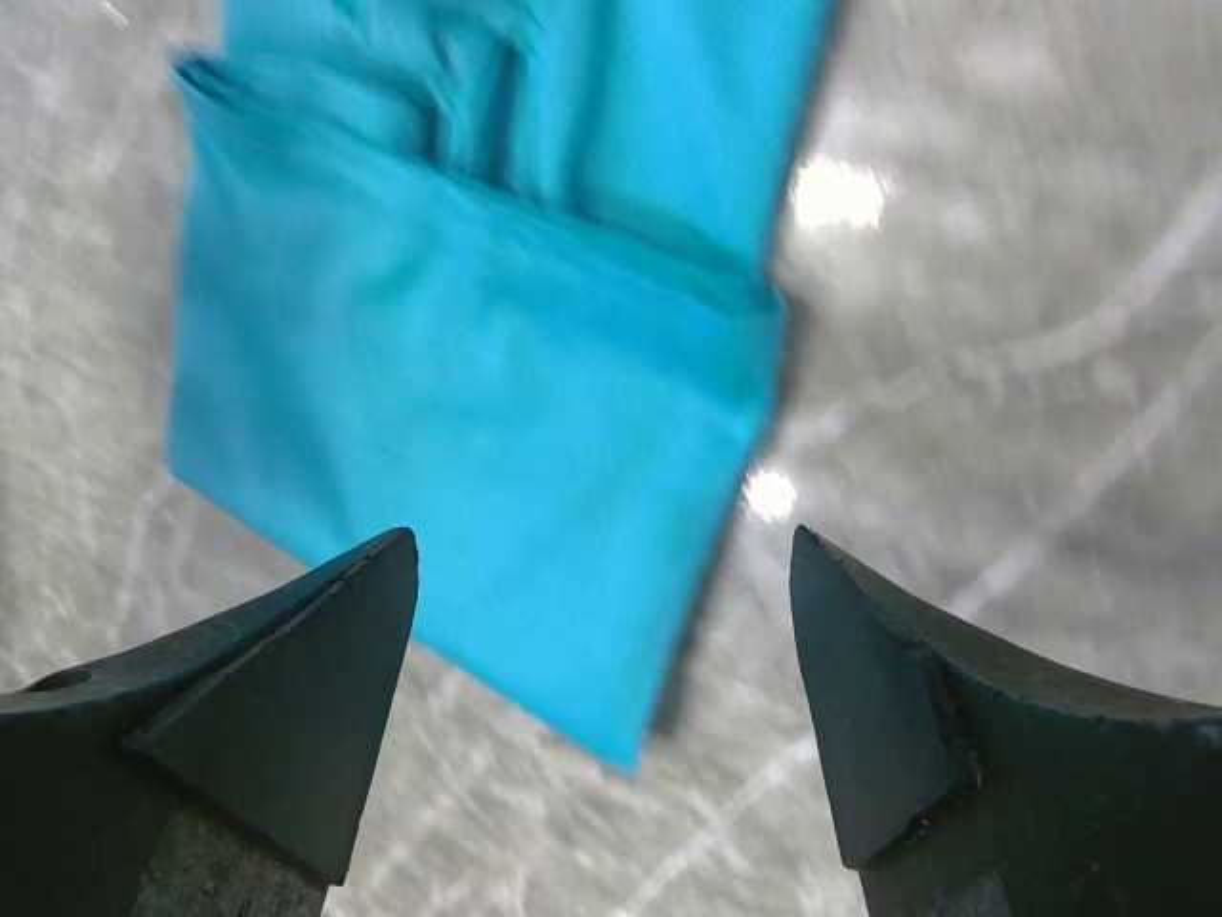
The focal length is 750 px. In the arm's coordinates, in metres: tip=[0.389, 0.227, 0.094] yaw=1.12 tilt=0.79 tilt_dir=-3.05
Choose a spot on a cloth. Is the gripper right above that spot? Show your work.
Cloth: pixel (482, 316)
Where the gripper would land: (727, 472)
Offset right in the picture ≈ -0.079 m
Offset up in the picture ≈ 0.042 m
Picture right, in the arm's axes = (cos(yaw), sin(yaw)) = (cos(1.12), sin(1.12)) = (0.436, 0.900)
Picture up, in the arm's axes = (-sin(yaw), cos(yaw)) = (-0.900, 0.436)
Move = offset right · picture right + offset up · picture up = -0.079 · (0.436, 0.900) + 0.042 · (-0.900, 0.436) = (-0.072, -0.053) m
Goal = tip + move = (0.389, 0.227) + (-0.072, -0.053) = (0.317, 0.174) m
Length of the move = √((-0.072)² + (-0.053)²) = 0.089 m
Lined up (within 0.02 m)? 0.089 ≥ 0.02, so no
